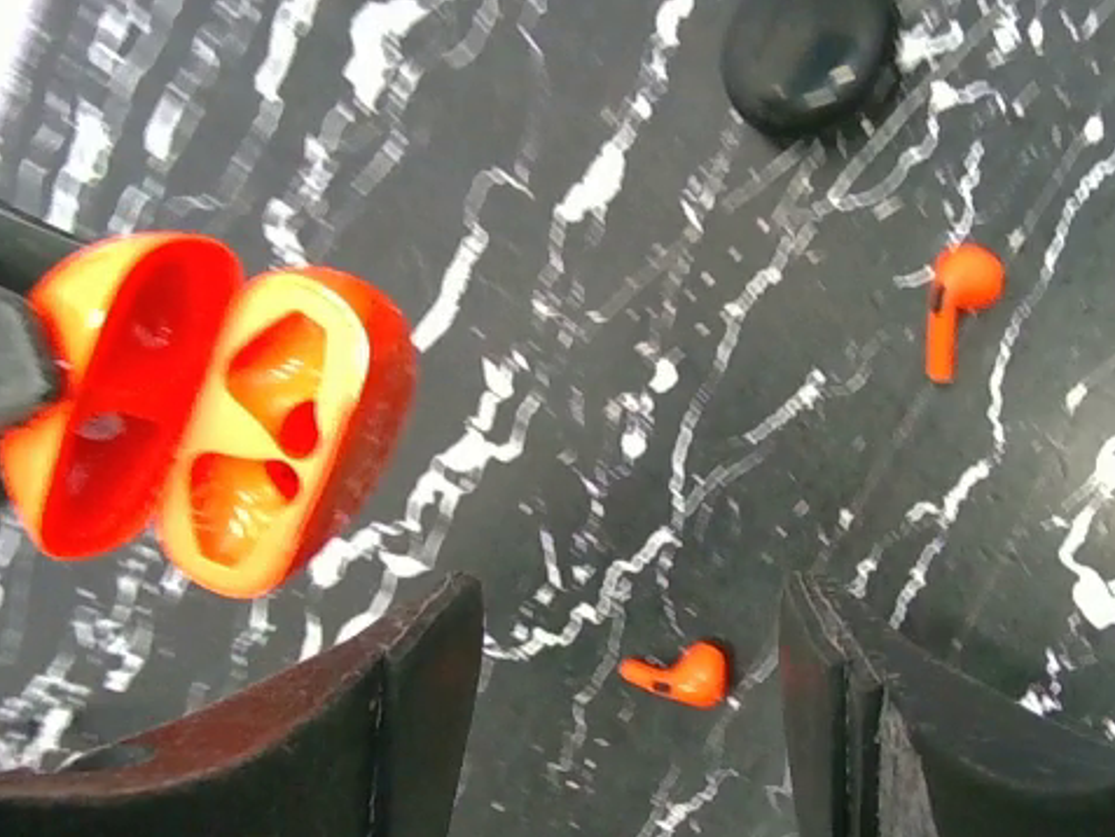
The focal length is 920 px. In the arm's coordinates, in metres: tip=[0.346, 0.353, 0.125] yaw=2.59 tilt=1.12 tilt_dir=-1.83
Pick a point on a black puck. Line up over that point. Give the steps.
Black puck: pixel (809, 43)
Where the gripper would land: (844, 604)
Gap right in the image ≈ 0.005 m (measured in the arm's xy plane; from this camera angle, the point appears left of the landing spot)
Gap up in the image ≈ 0.144 m
Image right, in the arm's axes = (cos(yaw), sin(yaw)) = (cos(2.59), sin(2.59)) = (-0.852, 0.524)
Image up, in the arm's axes = (-sin(yaw), cos(yaw)) = (-0.524, -0.852)
Move = gap right × image right + gap up × image up = 0.005 × (-0.852, 0.524) + 0.144 × (-0.524, -0.852) = (-0.080, -0.120) m
Goal = tip + move = (0.346, 0.353) + (-0.080, -0.120) = (0.266, 0.233) m
Length of the move = √((-0.080)² + (-0.120)²) = 0.144 m
Lined up already (within 0.02 m)? 0.144 ≥ 0.02, so no
